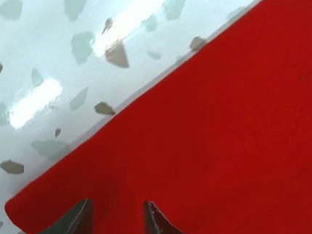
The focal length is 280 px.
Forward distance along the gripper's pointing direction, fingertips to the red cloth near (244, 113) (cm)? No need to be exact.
Looks like 6 cm.
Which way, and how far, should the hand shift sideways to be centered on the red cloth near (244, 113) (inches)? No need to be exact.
3 in right, roughly.
